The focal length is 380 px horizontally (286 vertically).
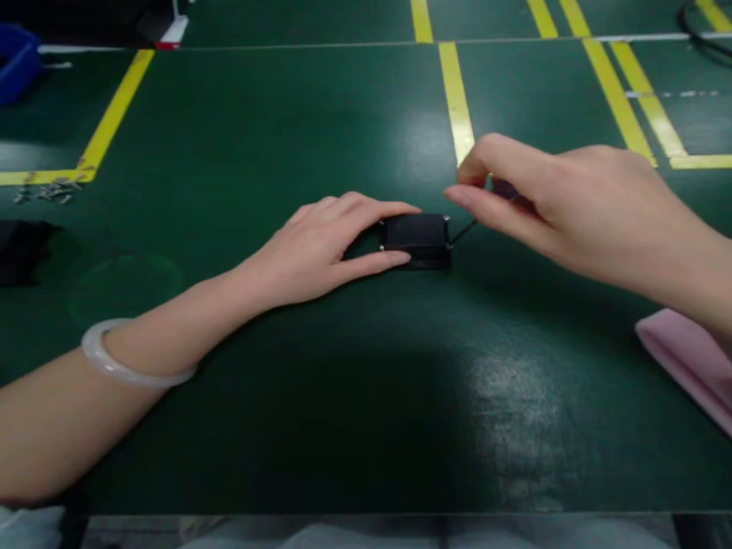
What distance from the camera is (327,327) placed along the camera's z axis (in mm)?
292

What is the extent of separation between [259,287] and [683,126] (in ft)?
1.50

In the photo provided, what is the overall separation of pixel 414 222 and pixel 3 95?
1.673 ft

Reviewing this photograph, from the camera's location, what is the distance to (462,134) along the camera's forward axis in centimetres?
37.3

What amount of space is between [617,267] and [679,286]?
0.085 ft

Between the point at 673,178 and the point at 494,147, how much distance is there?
0.29 metres

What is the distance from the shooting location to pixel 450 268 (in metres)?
0.31

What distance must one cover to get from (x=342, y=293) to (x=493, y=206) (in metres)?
0.16

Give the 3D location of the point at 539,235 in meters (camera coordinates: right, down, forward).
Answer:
(0.078, -0.023, 0.165)

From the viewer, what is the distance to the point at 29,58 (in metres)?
0.44

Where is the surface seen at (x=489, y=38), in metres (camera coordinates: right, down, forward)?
(0.154, -0.394, 0.443)

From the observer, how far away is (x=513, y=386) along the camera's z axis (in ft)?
0.90

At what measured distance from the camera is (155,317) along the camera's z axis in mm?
250

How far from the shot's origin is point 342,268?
10.88 inches

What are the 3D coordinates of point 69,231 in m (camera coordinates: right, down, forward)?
(-0.263, -0.052, 0.359)

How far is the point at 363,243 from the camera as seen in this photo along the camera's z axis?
0.32 meters

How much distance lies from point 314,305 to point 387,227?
0.10 m

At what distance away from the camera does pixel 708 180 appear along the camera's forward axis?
32.5cm
